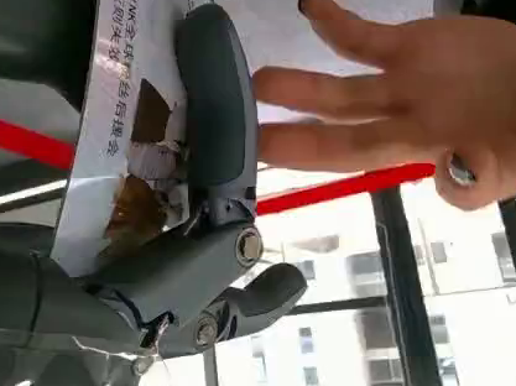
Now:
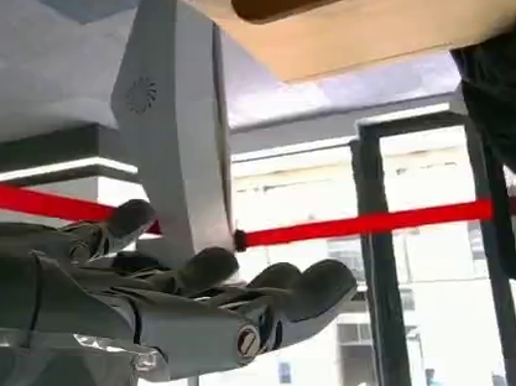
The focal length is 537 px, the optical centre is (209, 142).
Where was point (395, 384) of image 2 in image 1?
out of view
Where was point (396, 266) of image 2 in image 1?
[423, 292]
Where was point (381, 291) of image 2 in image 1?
[408, 318]
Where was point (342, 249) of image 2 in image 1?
[365, 277]
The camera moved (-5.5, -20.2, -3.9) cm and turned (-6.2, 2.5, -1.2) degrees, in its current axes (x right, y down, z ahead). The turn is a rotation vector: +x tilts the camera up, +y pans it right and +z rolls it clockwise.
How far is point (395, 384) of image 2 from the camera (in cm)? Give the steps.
In image 1: out of view, so can't triangulate
Estimated depth ≈ 304.3 cm
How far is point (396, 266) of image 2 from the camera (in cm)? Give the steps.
In image 1: (423, 292)
Lens distortion: small
Without the rotation = (423, 292) rotated by (6.2, -2.5, 1.2) degrees = (389, 233)
Shift in y = 233 - 266 = -33 px
Pixels from centre = 233 - 142 = 91 px
Depth = (focal length · move down - pixels from centre · move ahead) / shift = (537 · (-20.2) - 91 · (-3.9)) / (-33) = (-10847.4 - (-354.9)) / (-33) = -10492.5 / (-33) = 318.0 cm
